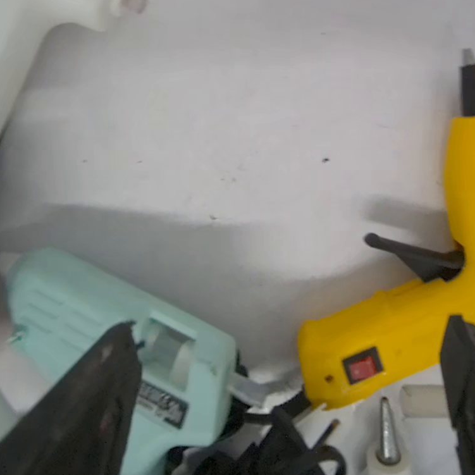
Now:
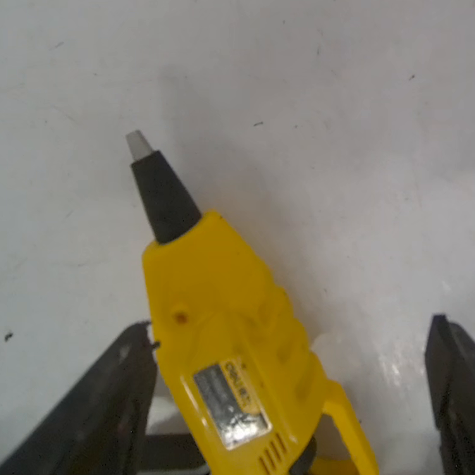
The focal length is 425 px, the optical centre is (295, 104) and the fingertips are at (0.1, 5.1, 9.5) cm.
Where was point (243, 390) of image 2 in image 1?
out of view
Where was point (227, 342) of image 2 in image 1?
out of view
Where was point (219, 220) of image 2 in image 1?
out of view
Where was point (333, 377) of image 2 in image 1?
out of view
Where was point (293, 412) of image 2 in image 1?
out of view
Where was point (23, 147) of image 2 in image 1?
[376, 43]
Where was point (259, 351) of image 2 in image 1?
out of view
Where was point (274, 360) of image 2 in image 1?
out of view
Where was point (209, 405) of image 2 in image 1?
out of view
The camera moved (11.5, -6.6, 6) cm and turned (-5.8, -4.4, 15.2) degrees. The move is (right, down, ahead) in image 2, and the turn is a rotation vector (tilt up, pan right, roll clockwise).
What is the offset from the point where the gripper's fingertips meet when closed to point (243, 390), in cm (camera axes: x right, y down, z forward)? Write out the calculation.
In image 1: out of view, so can't triangulate
Depth by eye ~ 10.0 cm
Right of the camera ~ -1.2 cm
Down from the camera ~ 6.3 cm
From the fingertips = (right, down, depth) - fingertips = (-1.2, 6.3, 10.0) - (0.1, 5.1, 9.5) = (-1.3, 1.2, 0.5) cm
Between the fingers? maybe
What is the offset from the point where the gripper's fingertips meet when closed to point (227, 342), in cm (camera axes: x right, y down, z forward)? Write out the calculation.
In image 1: out of view, so can't triangulate
Depth by eye ~ 9.9 cm
Right of the camera ~ -1.6 cm
Down from the camera ~ 5.2 cm
From the fingertips = (right, down, depth) - fingertips = (-1.6, 5.2, 9.9) - (0.1, 5.1, 9.5) = (-1.7, 0.1, 0.4) cm
Between the fingers? yes
